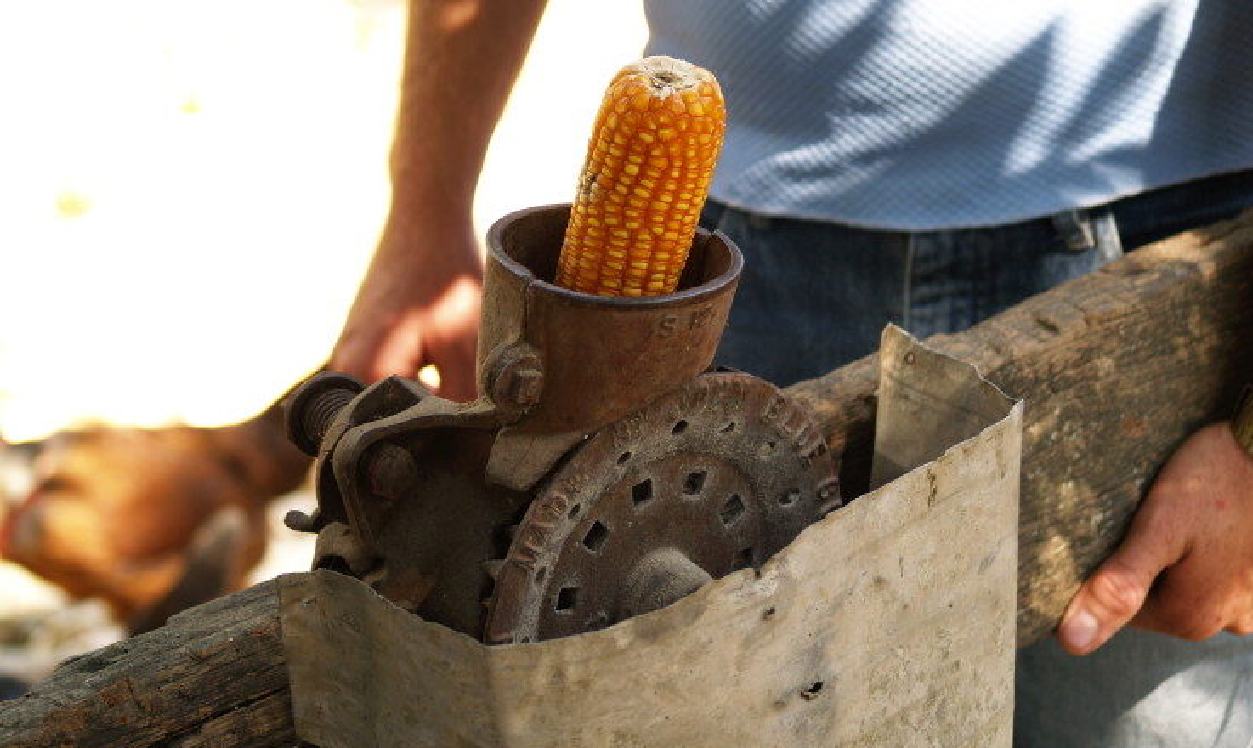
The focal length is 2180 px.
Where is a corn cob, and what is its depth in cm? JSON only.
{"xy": [643, 181], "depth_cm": 80.3}
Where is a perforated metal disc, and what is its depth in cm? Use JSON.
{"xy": [663, 502], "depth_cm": 85.2}
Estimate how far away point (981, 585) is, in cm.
90.8
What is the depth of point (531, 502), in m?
0.815
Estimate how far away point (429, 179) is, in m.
1.264
